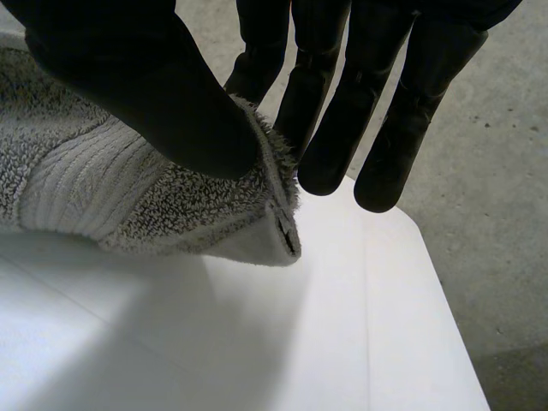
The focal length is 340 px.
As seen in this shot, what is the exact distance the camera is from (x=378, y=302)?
33.0 centimetres

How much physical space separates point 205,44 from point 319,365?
609mm

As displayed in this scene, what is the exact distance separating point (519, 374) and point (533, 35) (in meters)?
0.699

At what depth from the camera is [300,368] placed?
21.4 cm

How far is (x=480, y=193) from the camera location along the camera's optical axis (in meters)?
0.629

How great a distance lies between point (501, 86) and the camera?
1.833 ft

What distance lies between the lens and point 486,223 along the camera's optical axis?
0.645m

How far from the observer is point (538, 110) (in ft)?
1.833

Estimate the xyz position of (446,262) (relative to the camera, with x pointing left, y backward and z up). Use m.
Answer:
(-0.362, -0.692, -0.123)

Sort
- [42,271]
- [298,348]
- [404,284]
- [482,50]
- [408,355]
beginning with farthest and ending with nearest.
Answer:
[482,50]
[404,284]
[408,355]
[298,348]
[42,271]

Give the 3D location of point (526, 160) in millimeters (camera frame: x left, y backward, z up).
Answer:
(-451, -590, 75)

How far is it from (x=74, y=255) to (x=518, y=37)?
674mm

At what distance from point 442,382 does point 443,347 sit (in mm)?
54

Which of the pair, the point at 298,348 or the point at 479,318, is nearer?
the point at 298,348

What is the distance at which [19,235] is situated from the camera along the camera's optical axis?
0.187 meters

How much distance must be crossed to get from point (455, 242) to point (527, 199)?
0.482 ft

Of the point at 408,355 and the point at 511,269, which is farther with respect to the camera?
the point at 511,269

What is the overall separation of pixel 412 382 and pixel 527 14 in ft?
1.890

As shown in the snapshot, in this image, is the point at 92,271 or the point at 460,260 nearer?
the point at 92,271

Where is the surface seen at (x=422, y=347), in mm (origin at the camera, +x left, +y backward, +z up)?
(-141, -311, -134)

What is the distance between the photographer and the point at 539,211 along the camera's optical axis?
616 millimetres

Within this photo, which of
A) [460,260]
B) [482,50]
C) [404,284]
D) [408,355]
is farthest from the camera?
[460,260]

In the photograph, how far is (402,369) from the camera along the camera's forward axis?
27.0cm
